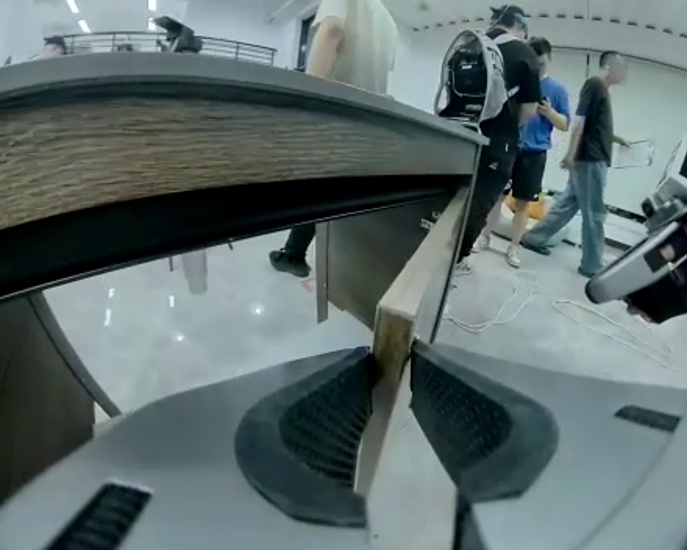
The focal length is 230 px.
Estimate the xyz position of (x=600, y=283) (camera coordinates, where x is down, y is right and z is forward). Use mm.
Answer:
(19, 226, 140)

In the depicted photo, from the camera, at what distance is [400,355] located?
101mm

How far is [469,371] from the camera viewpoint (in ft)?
0.249

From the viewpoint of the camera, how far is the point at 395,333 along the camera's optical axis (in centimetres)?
9.9

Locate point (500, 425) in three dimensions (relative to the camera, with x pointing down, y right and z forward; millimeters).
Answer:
(46, 42, 55)

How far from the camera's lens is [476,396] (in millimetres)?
64

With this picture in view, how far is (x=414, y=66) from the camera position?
9.045 feet

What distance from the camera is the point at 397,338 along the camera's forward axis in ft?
0.327

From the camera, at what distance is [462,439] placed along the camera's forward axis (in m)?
0.073

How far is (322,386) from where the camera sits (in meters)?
0.082

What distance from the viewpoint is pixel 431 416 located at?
0.301ft
